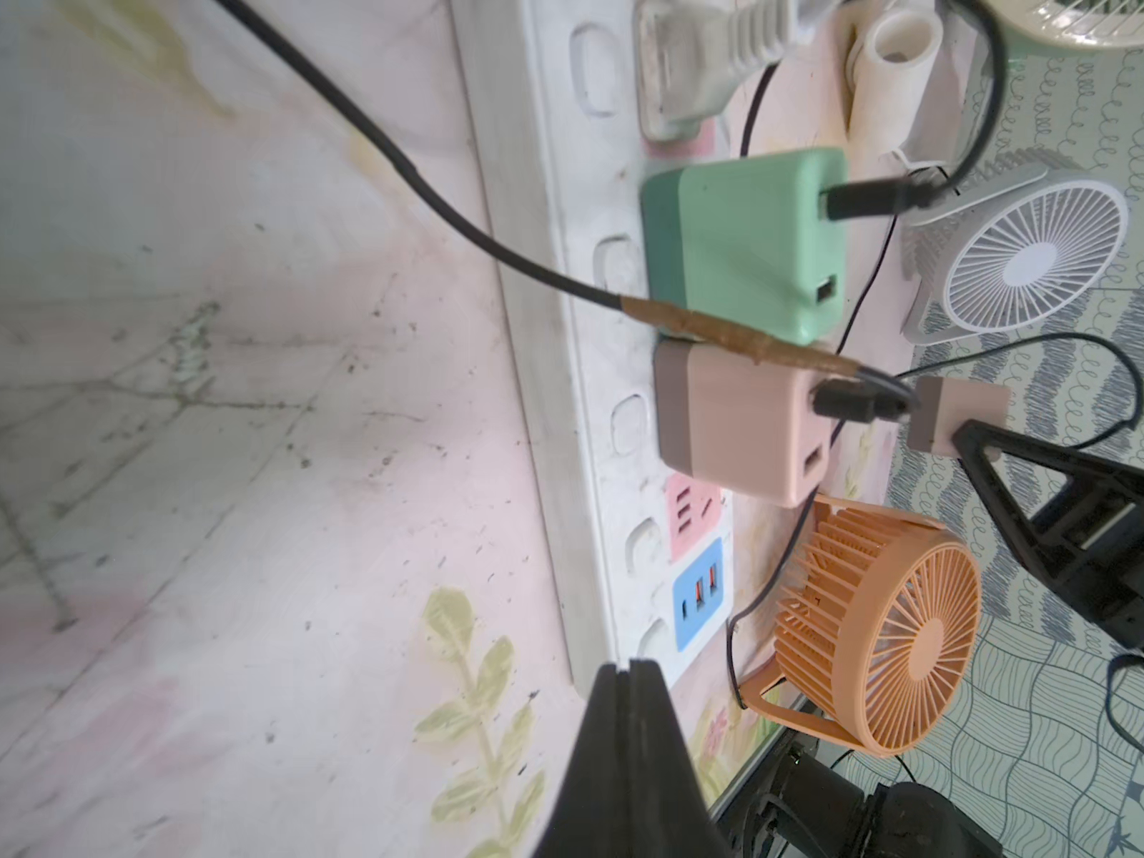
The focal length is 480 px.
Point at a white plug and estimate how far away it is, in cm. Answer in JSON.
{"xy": [705, 46], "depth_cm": 10.9}
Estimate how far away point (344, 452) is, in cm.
11.3
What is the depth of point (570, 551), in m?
0.15
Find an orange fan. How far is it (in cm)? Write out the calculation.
Position in the image: (876, 623)
Opposite edges: (828, 739), (918, 515)
Apparent span = √((918 − 828)² + (739 − 515)²) = 241 px
Physical span ≈ 14.3 cm
Distance = focal length × physical span / apparent span = 480 × 14.3 / 241 = 28.5 cm
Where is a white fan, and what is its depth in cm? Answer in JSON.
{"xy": [1010, 245], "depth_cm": 36.9}
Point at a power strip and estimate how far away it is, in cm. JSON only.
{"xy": [548, 55], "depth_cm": 10.1}
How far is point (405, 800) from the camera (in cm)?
14.4
